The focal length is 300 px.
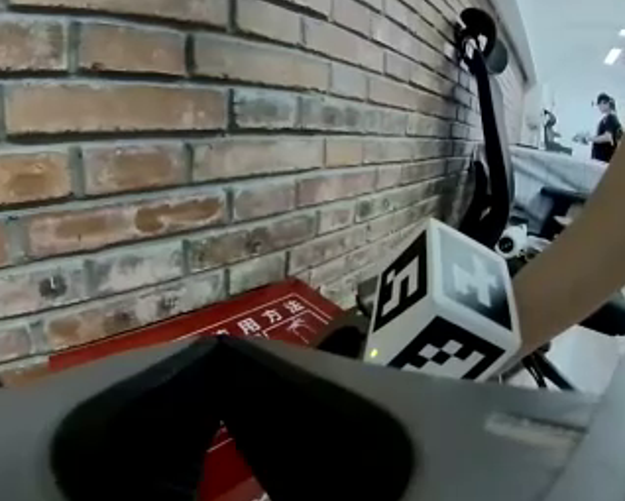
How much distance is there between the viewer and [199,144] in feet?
0.97

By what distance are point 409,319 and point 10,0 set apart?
371mm

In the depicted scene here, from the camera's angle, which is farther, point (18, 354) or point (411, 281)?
point (18, 354)

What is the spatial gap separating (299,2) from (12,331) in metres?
0.55

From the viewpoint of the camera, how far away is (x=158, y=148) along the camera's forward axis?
0.26m

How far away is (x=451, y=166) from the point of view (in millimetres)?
1024

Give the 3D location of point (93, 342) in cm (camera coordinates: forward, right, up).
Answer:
(28.2, -24.3, -12.1)

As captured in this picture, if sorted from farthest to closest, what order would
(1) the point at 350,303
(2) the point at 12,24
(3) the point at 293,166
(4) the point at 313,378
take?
(1) the point at 350,303
(3) the point at 293,166
(2) the point at 12,24
(4) the point at 313,378

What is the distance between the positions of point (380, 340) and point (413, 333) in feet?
0.09

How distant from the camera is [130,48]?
0.653 ft

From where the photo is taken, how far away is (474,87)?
3.567 feet

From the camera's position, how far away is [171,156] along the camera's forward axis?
0.28 meters

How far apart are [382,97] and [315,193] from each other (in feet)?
0.85

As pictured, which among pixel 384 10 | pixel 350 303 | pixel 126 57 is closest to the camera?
pixel 126 57

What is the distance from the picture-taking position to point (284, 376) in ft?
0.28

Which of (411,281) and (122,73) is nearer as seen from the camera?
(411,281)

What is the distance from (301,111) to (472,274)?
0.33 m

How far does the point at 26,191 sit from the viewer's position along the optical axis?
0.575ft

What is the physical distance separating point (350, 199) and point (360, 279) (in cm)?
23.0

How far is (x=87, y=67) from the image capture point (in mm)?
177

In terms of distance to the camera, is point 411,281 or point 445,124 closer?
point 411,281

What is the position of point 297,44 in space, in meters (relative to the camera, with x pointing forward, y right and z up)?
(0.355, -0.004, 0.281)

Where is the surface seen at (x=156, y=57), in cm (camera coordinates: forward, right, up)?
(22.2, -14.4, 19.0)
